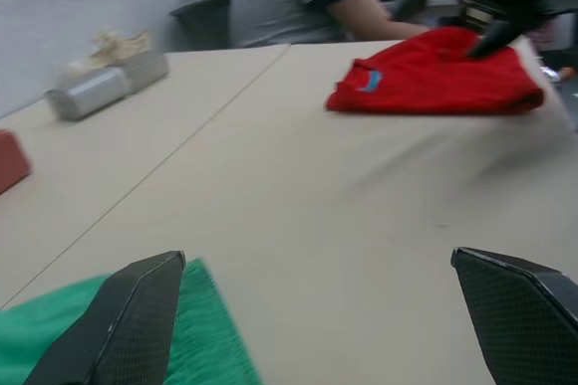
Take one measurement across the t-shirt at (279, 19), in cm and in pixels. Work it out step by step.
Actual size ≈ 26.8 cm
Edges: (230, 19), (335, 19)
Size in pixels = 335 - 230 = 105 px
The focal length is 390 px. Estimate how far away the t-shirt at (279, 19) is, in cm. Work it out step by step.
Depth = focal length * actual size / size in pixels = 390 * 26.8 / 105 = 99.5 cm
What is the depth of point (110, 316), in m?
0.064
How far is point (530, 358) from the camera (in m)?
0.072
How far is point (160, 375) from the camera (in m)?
0.081
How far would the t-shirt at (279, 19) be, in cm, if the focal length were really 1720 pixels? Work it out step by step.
Depth = focal length * actual size / size in pixels = 1720 * 26.8 / 105 = 439.0 cm
